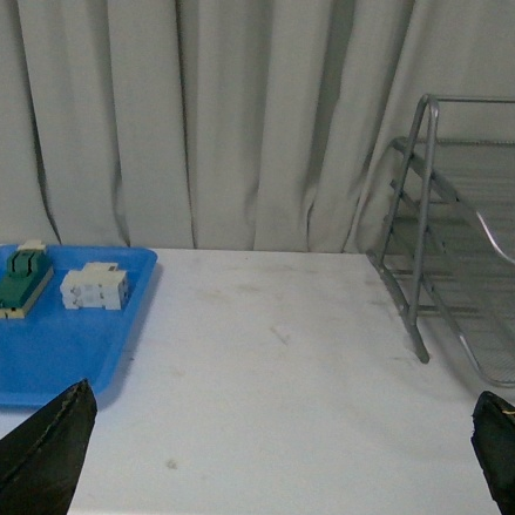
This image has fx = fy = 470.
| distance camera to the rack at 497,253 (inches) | 15.8 |
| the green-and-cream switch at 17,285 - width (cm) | 5.6 |
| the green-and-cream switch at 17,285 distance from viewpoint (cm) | 60.5 |
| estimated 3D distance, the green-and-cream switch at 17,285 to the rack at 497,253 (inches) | 21.6 |
